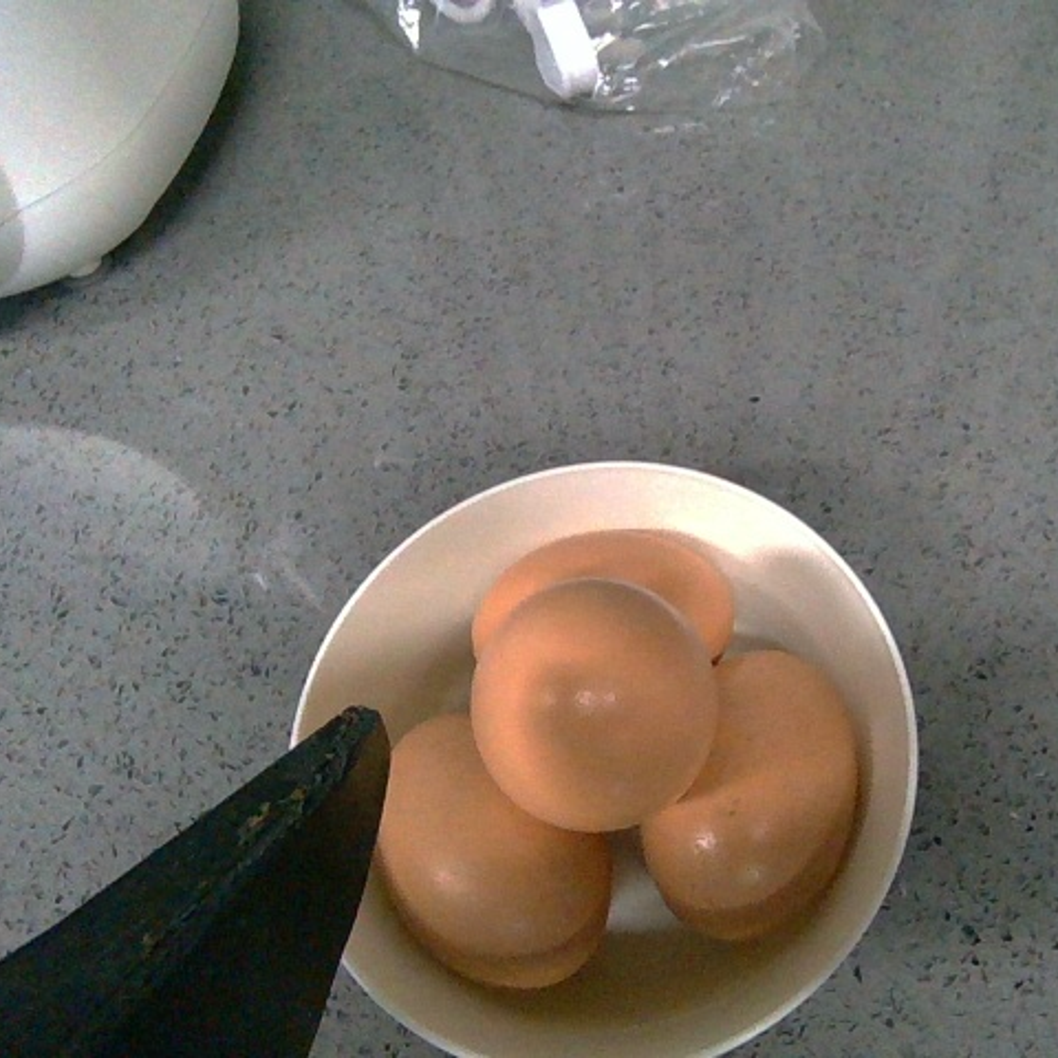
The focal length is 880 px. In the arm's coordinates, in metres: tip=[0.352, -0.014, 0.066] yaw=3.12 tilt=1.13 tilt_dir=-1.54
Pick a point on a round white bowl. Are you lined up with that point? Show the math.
Round white bowl: at (666, 992)
Going straight down, the gripper lands at: (737, 880)
Error right in the picture ~ -0.014 m
Error up in the picture ~ -0.016 m
Picture right, in the arm's axes = (cos(yaw), sin(yaw)) = (cos(3.12), sin(3.12)) = (-1.000, 0.022)
Picture up, in the arm's axes = (-sin(yaw), cos(yaw)) = (-0.022, -1.000)
Move = error right * picture right + error up * picture up = -0.014 * (-1.000, 0.022) + (-0.016) * (-0.022, -1.000) = (0.014, 0.016) m
New position = tip + move = (0.352, -0.014) + (0.014, 0.016) = (0.366, 0.002) m
Distance to move = sqrt(0.014**2 + 0.016**2) = 0.021 m
Lined up (within 0.02 m)? 0.021 >= 0.02, so no
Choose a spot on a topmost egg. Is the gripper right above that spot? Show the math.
Topmost egg: at (651, 560)
Going straight down, the gripper lands at: (737, 880)
Error right in the picture ~ -0.016 m
Error up in the picture ~ 0.064 m
Picture right, in the arm's axes = (cos(yaw), sin(yaw)) = (cos(3.12), sin(3.12)) = (-1.000, 0.022)
Picture up, in the arm's axes = (-sin(yaw), cos(yaw)) = (-0.022, -1.000)
Move = error right * picture right + error up * picture up = -0.016 * (-1.000, 0.022) + 0.064 * (-0.022, -1.000) = (0.015, -0.064) m
New position = tip + move = (0.352, -0.014) + (0.015, -0.064) = (0.367, -0.078) m
Distance to move = sqrt(0.015**2 + (-0.064)**2) = 0.066 m
Lined up (within 0.02 m)? 0.066 >= 0.02, so no
